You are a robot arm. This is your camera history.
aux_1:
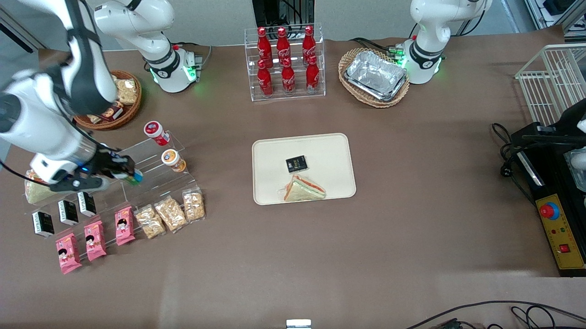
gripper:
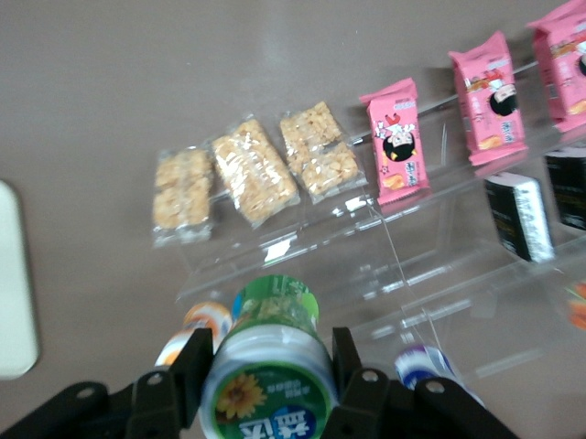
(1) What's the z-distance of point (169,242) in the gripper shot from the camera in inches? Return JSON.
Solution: {"result_in": 15.5}
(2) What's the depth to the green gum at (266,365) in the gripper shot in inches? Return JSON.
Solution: {"result_in": 5.1}
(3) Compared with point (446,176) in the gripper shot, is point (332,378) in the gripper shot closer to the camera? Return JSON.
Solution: {"result": true}
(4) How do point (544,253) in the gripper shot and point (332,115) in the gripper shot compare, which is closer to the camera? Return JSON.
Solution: {"result": "point (544,253) in the gripper shot"}
